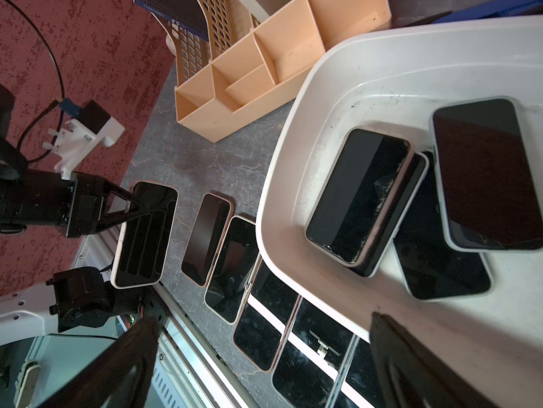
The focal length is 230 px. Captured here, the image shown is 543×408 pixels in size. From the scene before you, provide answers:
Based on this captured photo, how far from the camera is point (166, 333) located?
0.43 metres

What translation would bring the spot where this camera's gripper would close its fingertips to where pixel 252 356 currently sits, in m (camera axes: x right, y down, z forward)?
(-0.025, 0.155, 0.236)

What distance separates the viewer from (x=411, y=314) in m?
0.26

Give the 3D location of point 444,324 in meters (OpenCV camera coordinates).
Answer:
(0.178, 0.116, 0.246)

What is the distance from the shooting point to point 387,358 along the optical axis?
3.40 inches

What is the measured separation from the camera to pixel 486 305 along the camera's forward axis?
23.8 centimetres

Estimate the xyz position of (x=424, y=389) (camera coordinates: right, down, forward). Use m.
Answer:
(0.043, 0.049, 0.068)

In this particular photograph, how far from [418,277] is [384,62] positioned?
23.7cm

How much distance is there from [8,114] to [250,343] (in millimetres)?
359

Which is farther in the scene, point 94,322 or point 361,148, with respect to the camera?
point 94,322

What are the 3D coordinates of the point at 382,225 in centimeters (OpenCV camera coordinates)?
(12.6, 2.2, 26.9)

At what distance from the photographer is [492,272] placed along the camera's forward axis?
0.24 meters

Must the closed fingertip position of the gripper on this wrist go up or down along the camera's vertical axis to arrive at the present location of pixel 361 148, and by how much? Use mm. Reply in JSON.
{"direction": "up", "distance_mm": 114}

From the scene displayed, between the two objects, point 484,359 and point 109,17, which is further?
point 109,17

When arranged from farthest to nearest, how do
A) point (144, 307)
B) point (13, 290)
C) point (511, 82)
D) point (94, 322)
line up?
1. point (13, 290)
2. point (144, 307)
3. point (94, 322)
4. point (511, 82)

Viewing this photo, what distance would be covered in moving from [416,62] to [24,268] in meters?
0.90

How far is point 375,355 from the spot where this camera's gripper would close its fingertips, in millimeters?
47

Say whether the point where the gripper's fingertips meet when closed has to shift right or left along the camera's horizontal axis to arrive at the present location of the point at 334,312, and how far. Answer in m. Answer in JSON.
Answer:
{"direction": "right", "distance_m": 0.064}

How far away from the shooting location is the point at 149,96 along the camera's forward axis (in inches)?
24.55

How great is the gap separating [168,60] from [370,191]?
0.65 m

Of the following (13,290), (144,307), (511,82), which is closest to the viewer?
(511,82)

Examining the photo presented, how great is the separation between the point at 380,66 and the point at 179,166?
0.41 metres

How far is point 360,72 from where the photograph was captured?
0.30 m

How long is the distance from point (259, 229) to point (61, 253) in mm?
655

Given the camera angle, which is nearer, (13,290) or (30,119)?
(30,119)

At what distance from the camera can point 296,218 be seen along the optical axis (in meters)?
0.34

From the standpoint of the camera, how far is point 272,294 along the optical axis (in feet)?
1.09
